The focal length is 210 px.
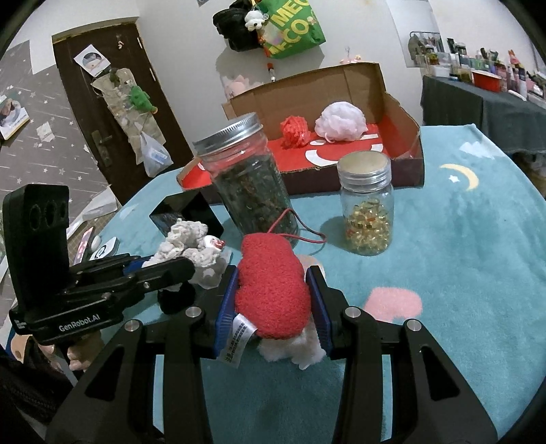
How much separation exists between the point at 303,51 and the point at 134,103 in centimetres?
116.0

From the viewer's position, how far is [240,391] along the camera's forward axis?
0.354ft

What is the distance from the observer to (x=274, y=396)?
10.0 cm

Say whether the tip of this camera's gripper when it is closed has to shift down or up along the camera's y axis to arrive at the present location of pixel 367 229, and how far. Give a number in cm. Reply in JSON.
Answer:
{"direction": "up", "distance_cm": 2.8}

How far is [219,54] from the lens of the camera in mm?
1071

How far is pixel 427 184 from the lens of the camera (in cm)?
19.9

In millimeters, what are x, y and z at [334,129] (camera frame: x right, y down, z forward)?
(112, -157, 338)

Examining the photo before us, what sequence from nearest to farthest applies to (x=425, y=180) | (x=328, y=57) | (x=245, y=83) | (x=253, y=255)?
1. (x=253, y=255)
2. (x=425, y=180)
3. (x=328, y=57)
4. (x=245, y=83)

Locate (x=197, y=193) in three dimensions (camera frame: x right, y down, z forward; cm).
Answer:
(-8.2, -2.7, 22.5)

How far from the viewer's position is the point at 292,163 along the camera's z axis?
343mm

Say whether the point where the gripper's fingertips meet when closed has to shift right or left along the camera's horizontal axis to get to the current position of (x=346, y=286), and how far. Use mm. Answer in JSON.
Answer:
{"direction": "right", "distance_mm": 57}

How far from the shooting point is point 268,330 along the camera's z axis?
88mm

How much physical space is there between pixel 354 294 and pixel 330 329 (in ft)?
0.275

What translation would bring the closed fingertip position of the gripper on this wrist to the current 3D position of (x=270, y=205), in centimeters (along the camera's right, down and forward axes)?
(-0.2, -4.7, 4.2)

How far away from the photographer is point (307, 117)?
1.412 feet

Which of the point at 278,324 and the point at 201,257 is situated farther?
the point at 201,257

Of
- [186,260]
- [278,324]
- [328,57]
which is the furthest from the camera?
[328,57]

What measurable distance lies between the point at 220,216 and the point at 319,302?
0.235m

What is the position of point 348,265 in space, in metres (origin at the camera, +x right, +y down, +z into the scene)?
(0.065, 0.040, 0.164)

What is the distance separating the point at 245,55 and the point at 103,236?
127.5 cm

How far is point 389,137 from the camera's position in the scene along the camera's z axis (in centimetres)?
29.9

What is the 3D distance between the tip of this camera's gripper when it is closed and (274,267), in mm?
24

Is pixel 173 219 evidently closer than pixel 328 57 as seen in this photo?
Yes

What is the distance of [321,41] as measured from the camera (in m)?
0.785

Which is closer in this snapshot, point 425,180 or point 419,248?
point 419,248

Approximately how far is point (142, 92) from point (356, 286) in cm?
165.8
